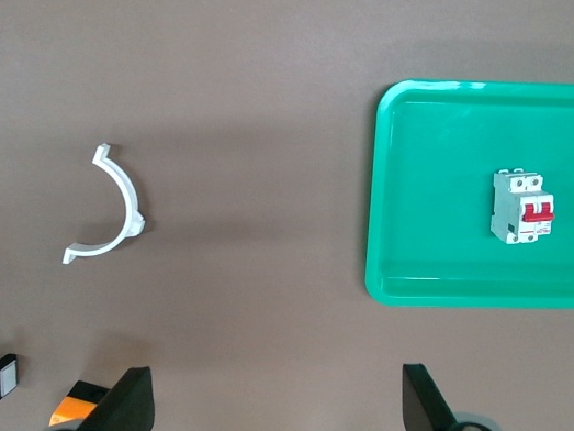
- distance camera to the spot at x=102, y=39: 463 mm
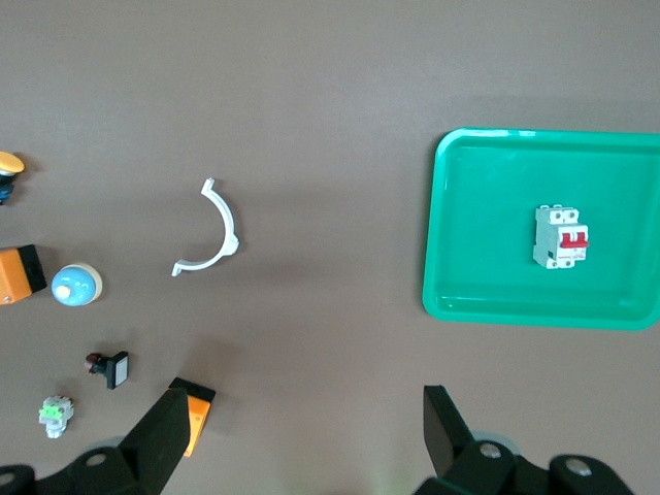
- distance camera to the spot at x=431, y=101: 521 mm
